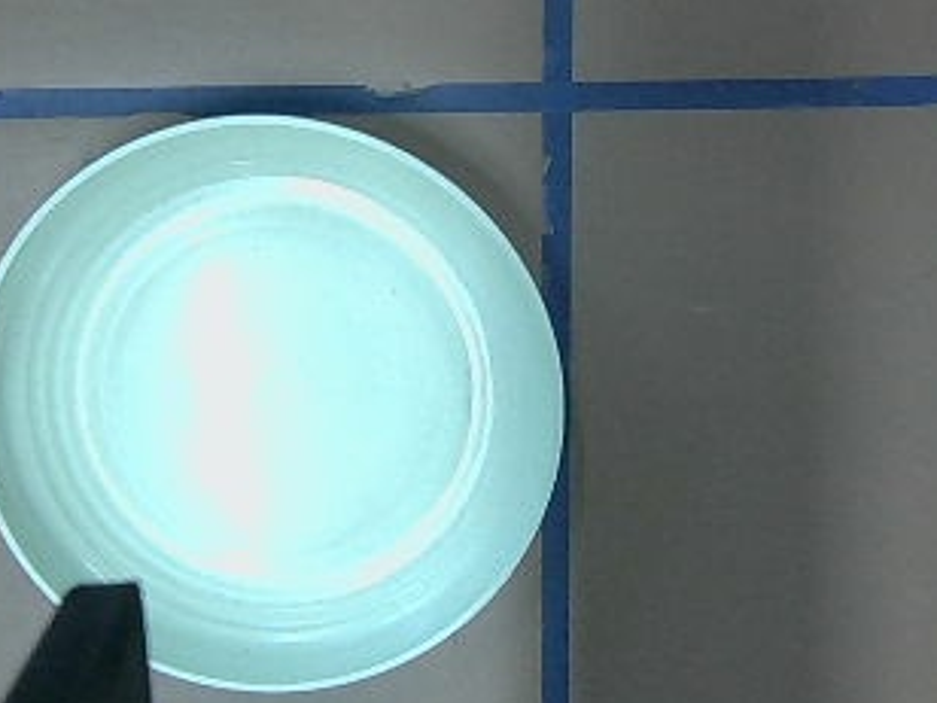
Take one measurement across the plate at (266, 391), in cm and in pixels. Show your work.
Actual size ≈ 19.9 cm
Opposite edges: (20, 237), (516, 563)
Size in pixels = √((516 - 20)² + (563 - 237)²) = 594 px
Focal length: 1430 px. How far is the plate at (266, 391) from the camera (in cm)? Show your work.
Distance from the camera = focal length × actual size / size in pixels = 1430 × 19.9 / 594 = 47.9 cm
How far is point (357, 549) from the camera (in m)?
0.500
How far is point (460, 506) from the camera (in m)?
0.493
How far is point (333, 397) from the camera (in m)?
0.490
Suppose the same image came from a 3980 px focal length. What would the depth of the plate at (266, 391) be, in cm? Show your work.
Distance from the camera = focal length × actual size / size in pixels = 3980 × 19.9 / 594 = 133.3 cm
